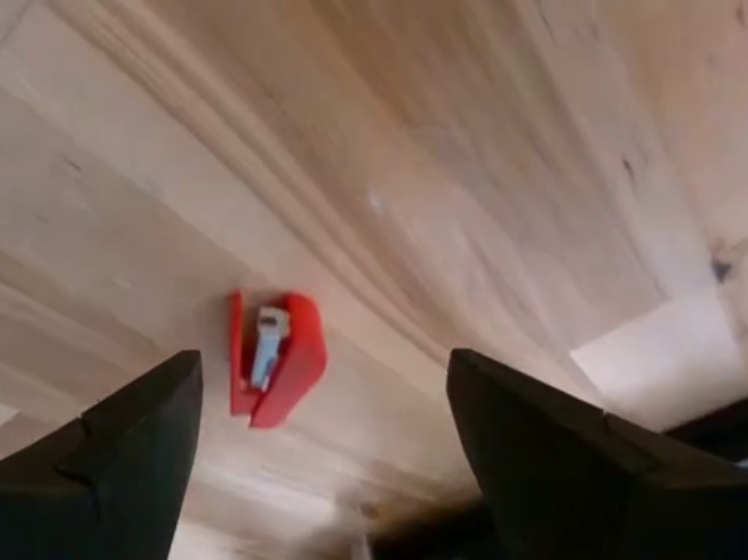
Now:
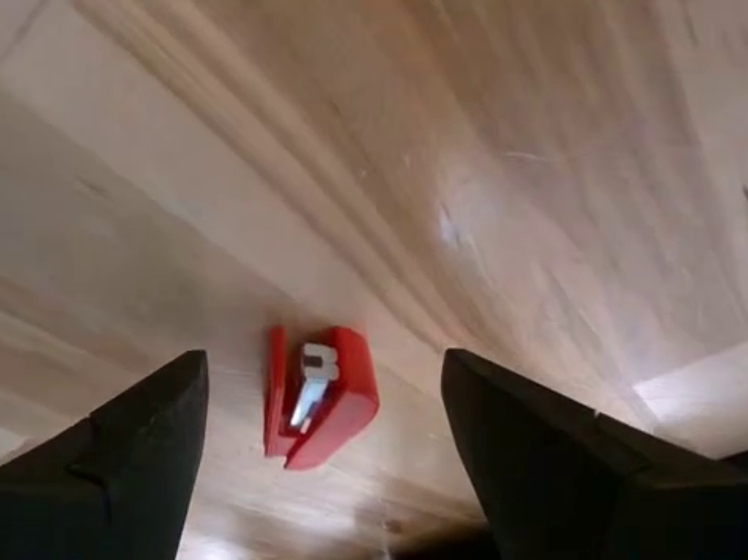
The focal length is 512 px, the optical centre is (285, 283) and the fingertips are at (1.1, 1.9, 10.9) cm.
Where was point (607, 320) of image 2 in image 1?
[531, 286]
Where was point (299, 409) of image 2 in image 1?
[259, 368]
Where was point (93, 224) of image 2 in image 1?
[73, 198]
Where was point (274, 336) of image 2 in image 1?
[234, 301]
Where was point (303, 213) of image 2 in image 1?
[251, 187]
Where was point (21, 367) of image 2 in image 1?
[14, 336]
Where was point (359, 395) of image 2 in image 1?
[309, 352]
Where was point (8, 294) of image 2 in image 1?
[2, 264]
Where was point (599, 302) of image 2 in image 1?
[521, 270]
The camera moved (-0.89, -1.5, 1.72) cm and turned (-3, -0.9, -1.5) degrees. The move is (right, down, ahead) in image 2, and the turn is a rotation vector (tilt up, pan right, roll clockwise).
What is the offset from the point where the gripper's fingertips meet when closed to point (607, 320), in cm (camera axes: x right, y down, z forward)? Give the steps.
In image 1: (531, 286)
Lens distortion: small
Corrected for the turn = (531, 286) rotated by (3, 0.9, 1.5) degrees = (541, 266)
Disparity in x = 541 - 607 = -66 px
Pixels from centre = 541 - 285 = 256 px
Depth = (focal length · move right - pixels from centre · move ahead) / disparity = (512 · (-0.89) - 256 · 1.72) / (-66) = (-455.68 - 440.32) / (-66) = -896 / (-66) = 13.6 cm
Right of the camera = (x - centre x) · depth / focal length = (607 - 285) · 13.6 / 512 = 8.6 cm
Down from the camera = (y - centre y) · depth / focal length = (320 - 283) · 13.6 / 512 = 1.0 cm
From the fingertips = (right, down, depth) - fingertips = (8.6, 1.0, 13.6) - (1.1, 1.9, 10.9) = (7.5, -0.9, 2.7) cm
Would closing now pinch that exact spot? no
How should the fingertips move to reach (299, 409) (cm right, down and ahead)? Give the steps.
In image 1: (259, 368)
Lens distortion: small
Corrected for the turn = (259, 368) rotated by (3, 0.9, 1.5) degrees = (265, 340)
Disparity in y = 340 - 409 = -69 px
Pixels from centre = 340 - 283 = 57 px
Depth = (focal length · move down - pixels from centre · move ahead) / disparity = (512 · (-1.5) - 57 · 1.72) / (-69) = (-768 - 98.04) / (-69) = -866.04 / (-69) = 12.6 cm
Right of the camera = (x - centre x) · depth / focal length = (299 - 285) · 12.6 / 512 = 0.3 cm
Down from the camera = (y - centre y) · depth / focal length = (409 - 283) · 12.6 / 512 = 3.1 cm
From the fingertips = (right, down, depth) - fingertips = (0.3, 3.1, 12.6) - (1.1, 1.9, 10.9) = (-0.8, 1.2, 1.7) cm
Would closing now pinch that exact spot? maybe
